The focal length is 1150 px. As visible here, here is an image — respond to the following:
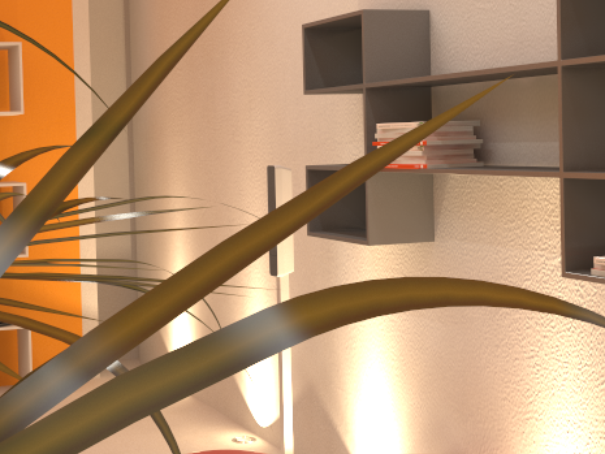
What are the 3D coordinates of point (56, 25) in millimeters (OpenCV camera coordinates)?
(-1461, -1201, 6727)

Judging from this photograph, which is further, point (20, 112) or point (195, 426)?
point (20, 112)

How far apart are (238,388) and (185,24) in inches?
78.5

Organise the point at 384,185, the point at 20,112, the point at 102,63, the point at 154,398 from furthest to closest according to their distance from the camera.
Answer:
the point at 102,63
the point at 20,112
the point at 384,185
the point at 154,398

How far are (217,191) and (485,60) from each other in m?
2.49

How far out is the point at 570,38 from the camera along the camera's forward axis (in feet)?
9.65

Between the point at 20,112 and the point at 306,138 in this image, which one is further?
the point at 20,112

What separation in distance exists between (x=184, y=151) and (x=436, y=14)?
2.71 metres

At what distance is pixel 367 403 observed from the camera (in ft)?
14.9

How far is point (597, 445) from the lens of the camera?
330 centimetres

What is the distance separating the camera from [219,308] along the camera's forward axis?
19.7 feet

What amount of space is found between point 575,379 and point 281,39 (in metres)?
2.29

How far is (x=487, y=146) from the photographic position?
3.70 meters

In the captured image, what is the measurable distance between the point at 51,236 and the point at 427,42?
3.49 metres

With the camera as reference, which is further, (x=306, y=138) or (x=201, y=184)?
(x=201, y=184)

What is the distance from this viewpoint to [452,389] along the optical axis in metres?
3.97

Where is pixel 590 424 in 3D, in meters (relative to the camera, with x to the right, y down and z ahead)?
(0.79, 0.55, 3.33)

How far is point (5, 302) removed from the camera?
1221mm

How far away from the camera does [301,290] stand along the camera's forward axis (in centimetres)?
505

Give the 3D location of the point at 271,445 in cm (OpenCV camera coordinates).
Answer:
(-15, 101, 542)

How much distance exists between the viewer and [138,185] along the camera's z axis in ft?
23.7

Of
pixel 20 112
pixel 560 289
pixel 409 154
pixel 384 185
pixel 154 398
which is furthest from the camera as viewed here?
pixel 20 112

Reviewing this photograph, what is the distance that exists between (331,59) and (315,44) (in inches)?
3.3
